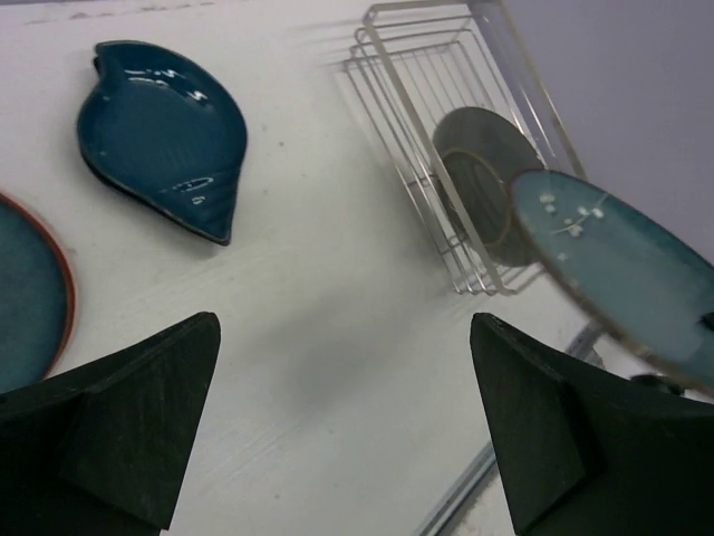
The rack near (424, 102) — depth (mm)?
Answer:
Roughly 699 mm.
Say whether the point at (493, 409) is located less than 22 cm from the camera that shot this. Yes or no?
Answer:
Yes.
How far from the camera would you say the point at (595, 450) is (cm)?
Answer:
Roughly 7.1 cm.
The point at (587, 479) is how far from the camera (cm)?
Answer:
Roughly 7.3 cm.
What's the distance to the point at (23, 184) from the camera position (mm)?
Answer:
Roughly 385 mm.
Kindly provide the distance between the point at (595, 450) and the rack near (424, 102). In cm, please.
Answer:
Roughly 70.1 cm.
